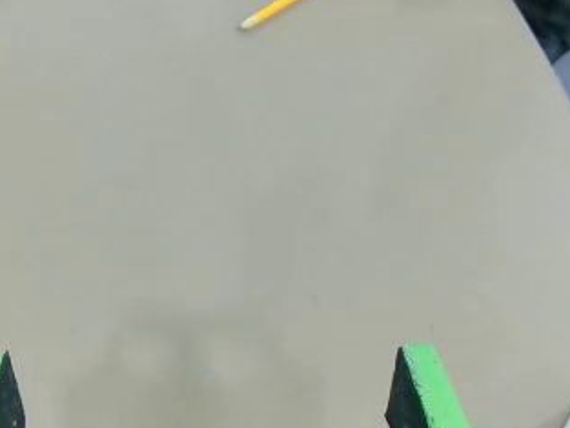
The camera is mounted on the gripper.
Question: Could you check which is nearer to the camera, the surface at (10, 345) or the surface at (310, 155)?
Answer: surface at (10, 345)

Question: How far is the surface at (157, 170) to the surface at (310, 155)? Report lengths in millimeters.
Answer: 111

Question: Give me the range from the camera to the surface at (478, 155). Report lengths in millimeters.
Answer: 501

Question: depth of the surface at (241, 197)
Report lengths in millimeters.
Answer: 463

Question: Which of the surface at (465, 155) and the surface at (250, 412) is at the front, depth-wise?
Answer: surface at (250, 412)

